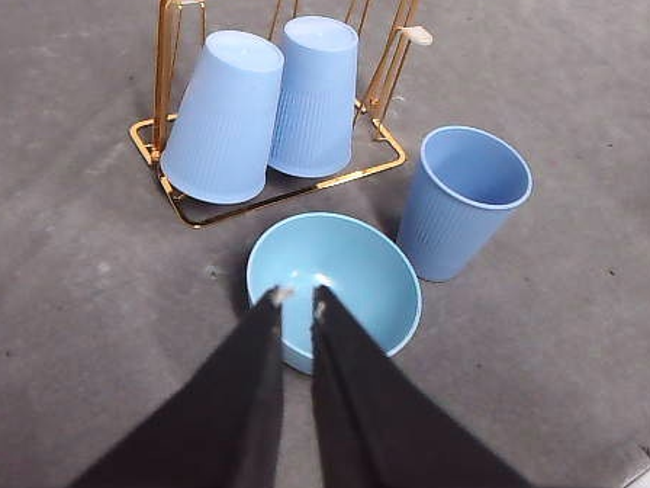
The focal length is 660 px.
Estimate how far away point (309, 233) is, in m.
0.48
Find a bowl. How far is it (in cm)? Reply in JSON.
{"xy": [311, 250], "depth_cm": 48.7}
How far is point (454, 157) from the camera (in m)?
0.52
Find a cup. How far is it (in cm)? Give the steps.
Pixel: (472, 179)
Edge pixels: (417, 167), (491, 235)
Size in pixels = √((491 − 417)² + (235 − 167)²) = 100 px
Physical size ≈ 7.3 cm
Distance from the camera = focal length × physical size / size in pixels = 660 × 7.3 / 100 = 48.2 cm
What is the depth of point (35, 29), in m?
0.67
